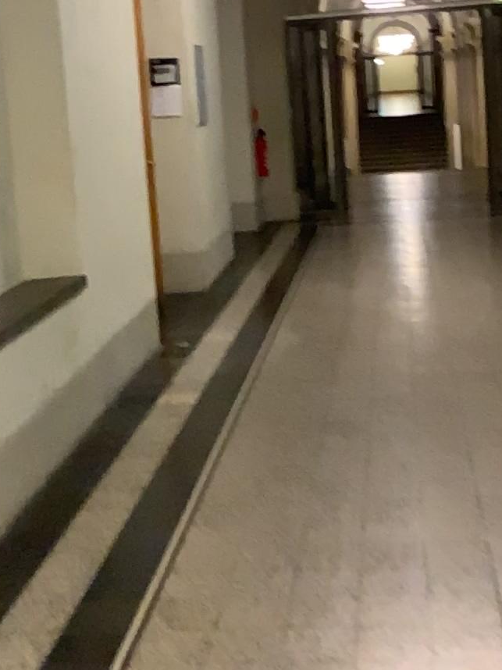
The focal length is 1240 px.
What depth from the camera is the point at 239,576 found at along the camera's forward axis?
3931 millimetres

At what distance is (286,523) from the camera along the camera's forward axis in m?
4.34

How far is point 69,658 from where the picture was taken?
3491mm

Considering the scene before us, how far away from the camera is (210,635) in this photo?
11.7 feet
